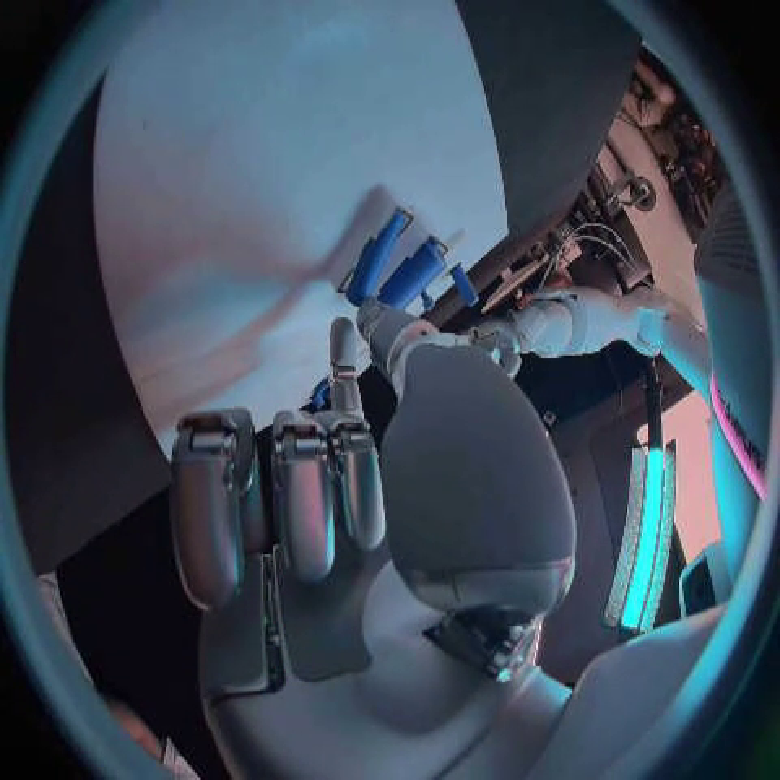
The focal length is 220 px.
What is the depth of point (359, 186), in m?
0.086
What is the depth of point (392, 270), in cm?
14.3
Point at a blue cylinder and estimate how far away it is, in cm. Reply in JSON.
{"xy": [426, 264], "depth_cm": 13.6}
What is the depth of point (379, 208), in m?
0.107
